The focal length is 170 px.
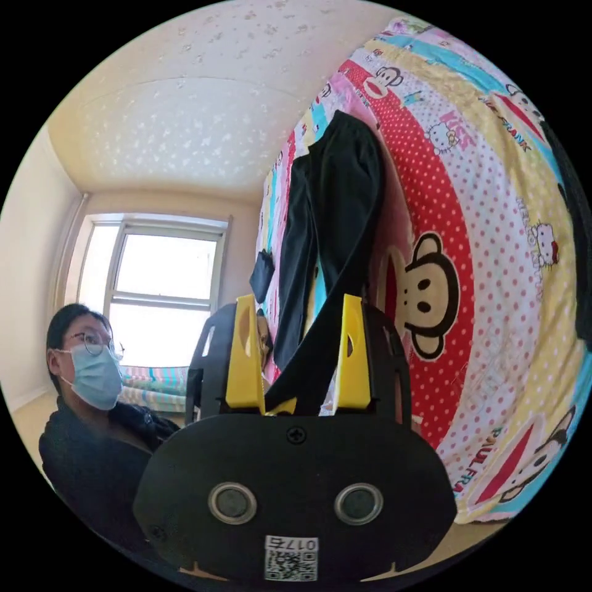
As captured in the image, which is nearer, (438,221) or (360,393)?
(360,393)

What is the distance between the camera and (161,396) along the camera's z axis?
1044 mm

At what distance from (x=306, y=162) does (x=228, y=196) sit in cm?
133.4

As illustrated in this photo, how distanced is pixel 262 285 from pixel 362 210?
709mm

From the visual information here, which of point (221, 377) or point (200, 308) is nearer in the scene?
point (221, 377)

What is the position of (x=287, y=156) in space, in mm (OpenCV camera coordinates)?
(-54, -896, 840)

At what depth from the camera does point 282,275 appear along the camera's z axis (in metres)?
0.669

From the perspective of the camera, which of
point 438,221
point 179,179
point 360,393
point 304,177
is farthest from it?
point 179,179

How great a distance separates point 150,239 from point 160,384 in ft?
4.770

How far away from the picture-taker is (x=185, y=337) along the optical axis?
1470 millimetres

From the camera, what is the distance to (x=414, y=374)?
0.209 m

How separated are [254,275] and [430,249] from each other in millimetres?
970

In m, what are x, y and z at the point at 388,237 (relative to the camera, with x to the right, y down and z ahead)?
(0.171, -0.118, 0.278)

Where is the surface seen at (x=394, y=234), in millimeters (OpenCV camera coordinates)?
(177, -120, 266)

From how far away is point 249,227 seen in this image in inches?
63.57

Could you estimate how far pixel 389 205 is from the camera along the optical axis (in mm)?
270

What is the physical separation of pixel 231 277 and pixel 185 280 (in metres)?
0.520

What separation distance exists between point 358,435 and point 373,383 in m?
0.026

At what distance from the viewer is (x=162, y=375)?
1.211 metres

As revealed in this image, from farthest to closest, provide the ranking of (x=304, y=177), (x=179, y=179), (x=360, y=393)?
(x=179, y=179), (x=304, y=177), (x=360, y=393)

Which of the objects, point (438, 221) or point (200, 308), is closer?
point (438, 221)

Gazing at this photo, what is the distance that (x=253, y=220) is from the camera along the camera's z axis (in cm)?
163.4

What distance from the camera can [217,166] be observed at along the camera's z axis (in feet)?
3.547
